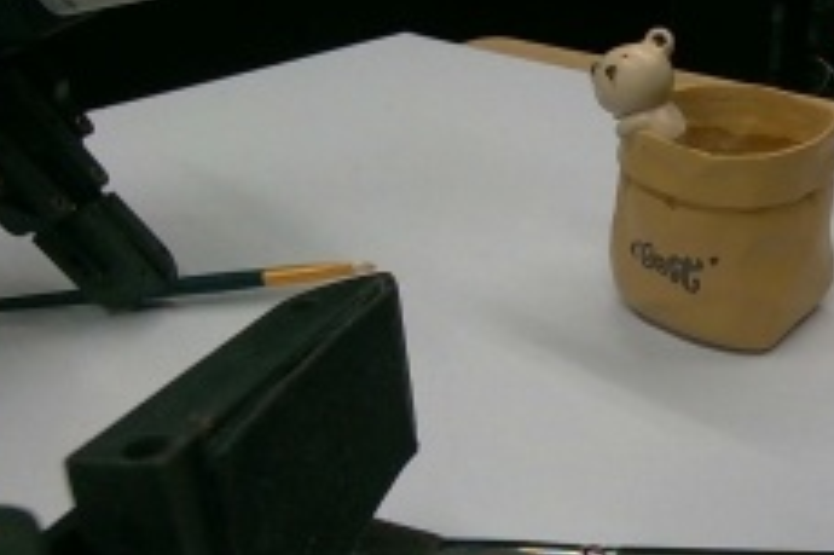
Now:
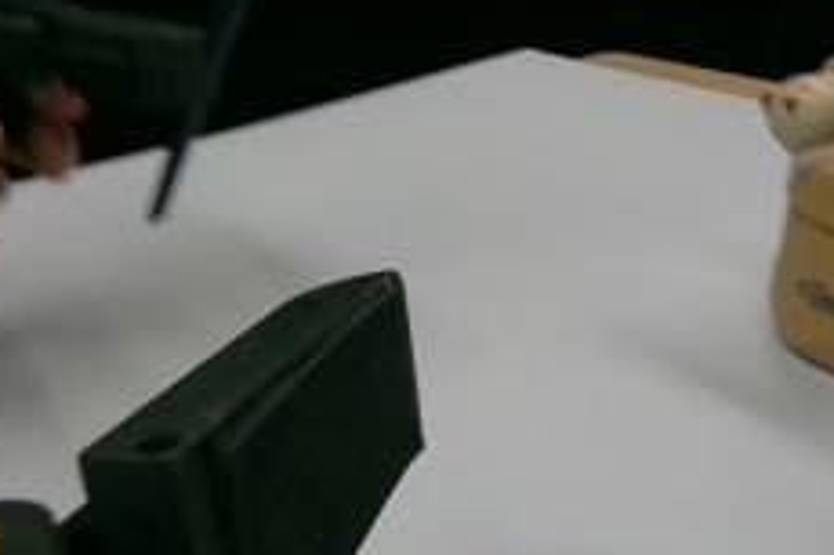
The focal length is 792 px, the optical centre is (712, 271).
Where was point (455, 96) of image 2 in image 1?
[322, 78]
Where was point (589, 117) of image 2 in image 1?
[460, 98]
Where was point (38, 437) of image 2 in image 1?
out of view
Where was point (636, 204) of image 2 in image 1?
[498, 181]
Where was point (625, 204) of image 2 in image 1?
[487, 181]
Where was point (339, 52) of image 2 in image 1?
[213, 38]
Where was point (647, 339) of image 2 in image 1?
[494, 306]
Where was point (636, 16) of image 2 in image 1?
[532, 3]
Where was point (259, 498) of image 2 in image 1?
on the gripper
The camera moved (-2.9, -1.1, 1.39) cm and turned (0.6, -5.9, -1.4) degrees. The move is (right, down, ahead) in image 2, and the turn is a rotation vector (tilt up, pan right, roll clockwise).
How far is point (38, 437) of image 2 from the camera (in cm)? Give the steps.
In image 1: out of view, so can't triangulate
Depth ~ 26.7 cm
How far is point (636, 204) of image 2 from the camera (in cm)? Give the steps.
In image 1: (498, 181)
Lens distortion: small
Without the rotation = (498, 181) rotated by (-0.6, 5.9, 1.4) degrees = (586, 187)
Shift in x = 586 - 636 = -50 px
Pixels from centre = 586 - 712 = -126 px
Depth = (focal length * move right - pixels from centre * move ahead) / shift = (792 * (-2.9) - (-126) * 1.39) / (-50) = (-2296.8 - (-175.14)) / (-50) = -2121.66 / (-50) = 42.4 cm
